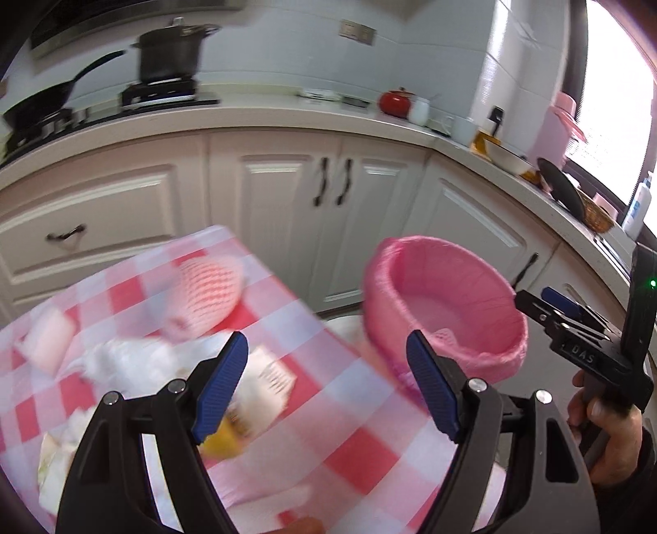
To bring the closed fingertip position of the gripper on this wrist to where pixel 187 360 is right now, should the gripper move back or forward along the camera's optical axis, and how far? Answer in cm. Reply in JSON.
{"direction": "forward", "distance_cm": 3.4}

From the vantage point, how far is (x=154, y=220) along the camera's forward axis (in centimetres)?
45.0

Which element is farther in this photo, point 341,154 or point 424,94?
point 424,94

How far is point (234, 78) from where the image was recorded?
2.384 ft

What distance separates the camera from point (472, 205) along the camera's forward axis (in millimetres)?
573

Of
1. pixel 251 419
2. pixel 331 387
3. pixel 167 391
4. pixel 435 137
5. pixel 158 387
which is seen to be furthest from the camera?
pixel 435 137

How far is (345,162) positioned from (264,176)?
0.198 meters

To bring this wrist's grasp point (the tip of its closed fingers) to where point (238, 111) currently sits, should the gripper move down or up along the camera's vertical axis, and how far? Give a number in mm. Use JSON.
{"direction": "up", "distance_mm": 317}

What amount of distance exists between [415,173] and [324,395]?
66.7 centimetres

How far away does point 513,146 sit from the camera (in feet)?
2.642

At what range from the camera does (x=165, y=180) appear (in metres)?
0.410

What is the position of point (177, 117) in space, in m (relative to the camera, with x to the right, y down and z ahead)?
(-0.256, -0.262, 0.320)

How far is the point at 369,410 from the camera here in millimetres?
234

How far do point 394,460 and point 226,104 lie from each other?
61.5 centimetres

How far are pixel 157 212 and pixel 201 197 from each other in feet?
0.344

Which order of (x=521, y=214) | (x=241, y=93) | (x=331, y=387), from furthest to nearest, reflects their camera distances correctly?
1. (x=241, y=93)
2. (x=521, y=214)
3. (x=331, y=387)

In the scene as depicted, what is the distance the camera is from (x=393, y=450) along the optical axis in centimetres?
20.1

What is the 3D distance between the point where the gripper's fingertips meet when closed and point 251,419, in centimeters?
12.0

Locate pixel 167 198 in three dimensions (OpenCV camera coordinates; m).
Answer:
(-0.332, -0.149, 0.437)

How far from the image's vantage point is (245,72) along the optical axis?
72.9 cm

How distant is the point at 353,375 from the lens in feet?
0.865

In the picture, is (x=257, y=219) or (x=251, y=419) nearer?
(x=251, y=419)

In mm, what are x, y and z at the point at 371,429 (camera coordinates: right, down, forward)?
(45, 161, 218)

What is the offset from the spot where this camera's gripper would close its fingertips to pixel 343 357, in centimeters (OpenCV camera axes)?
(1.9, 6.6, 14.8)

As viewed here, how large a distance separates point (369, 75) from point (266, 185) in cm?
89.5

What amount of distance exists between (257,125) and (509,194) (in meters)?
0.549

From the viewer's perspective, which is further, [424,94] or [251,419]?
[424,94]
